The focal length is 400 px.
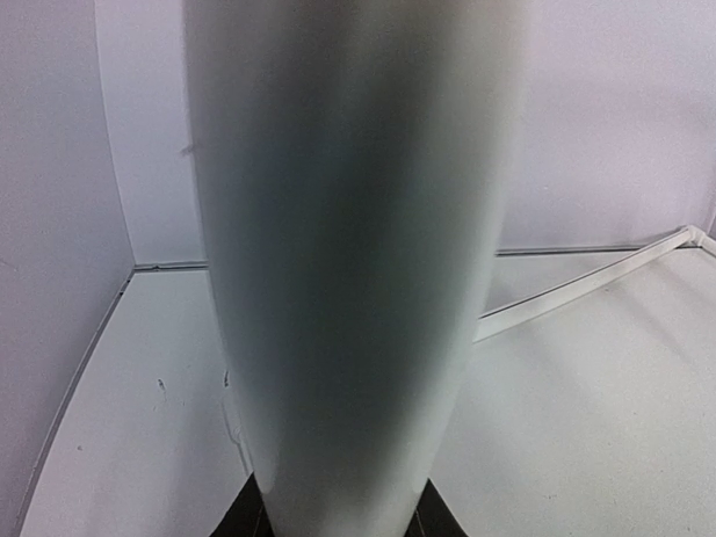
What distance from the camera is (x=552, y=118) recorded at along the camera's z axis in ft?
1.605

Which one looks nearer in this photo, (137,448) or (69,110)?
(137,448)

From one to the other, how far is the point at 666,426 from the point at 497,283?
0.269 meters

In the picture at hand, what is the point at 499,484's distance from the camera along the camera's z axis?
252mm

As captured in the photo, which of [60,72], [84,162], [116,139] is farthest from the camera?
[116,139]

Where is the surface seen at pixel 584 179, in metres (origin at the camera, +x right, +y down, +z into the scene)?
(0.361, -0.140, 0.549)

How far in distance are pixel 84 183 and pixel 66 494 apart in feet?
1.066

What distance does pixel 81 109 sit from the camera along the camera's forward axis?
0.342m

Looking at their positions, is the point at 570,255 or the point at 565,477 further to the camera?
the point at 570,255

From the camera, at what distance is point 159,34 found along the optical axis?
1.195 feet

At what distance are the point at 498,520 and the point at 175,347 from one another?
0.328m

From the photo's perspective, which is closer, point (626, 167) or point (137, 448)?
point (137, 448)

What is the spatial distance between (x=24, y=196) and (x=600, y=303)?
64.5cm

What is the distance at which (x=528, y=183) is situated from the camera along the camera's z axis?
0.541 meters

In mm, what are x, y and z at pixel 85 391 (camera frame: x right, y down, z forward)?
(-255, 117, 298)

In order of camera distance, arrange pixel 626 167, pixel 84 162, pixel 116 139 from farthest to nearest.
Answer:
pixel 626 167 > pixel 116 139 > pixel 84 162

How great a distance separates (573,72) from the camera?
45.2 cm

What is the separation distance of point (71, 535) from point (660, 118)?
89.9 centimetres

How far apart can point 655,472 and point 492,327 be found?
0.738 ft

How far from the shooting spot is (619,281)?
1.615 feet

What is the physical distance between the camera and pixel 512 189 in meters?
0.540

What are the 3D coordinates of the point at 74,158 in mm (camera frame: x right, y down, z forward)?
(-306, -119, 340)

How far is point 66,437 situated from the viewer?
0.252 m
